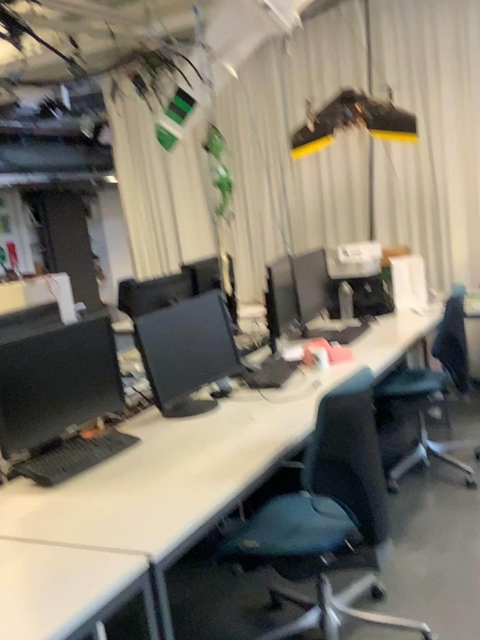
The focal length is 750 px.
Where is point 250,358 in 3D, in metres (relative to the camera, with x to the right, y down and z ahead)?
(0.05, 0.19, 3.65)

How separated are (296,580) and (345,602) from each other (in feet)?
0.65

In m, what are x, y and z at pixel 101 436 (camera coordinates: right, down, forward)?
(-0.53, 0.45, 2.87)

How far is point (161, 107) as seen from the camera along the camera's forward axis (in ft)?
10.1

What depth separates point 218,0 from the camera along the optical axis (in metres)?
3.76

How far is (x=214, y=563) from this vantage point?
8.49ft

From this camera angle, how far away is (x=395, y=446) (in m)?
3.54

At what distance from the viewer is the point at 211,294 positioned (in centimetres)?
336

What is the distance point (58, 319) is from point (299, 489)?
3.56 feet

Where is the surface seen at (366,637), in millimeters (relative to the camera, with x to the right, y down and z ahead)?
(444, 1112, 2569)

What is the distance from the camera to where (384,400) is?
3.28 metres

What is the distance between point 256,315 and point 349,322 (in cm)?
80

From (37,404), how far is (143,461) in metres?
0.40

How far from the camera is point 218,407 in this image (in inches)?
122

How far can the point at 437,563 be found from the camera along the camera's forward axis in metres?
3.02

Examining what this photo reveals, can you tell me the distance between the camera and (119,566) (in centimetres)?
176
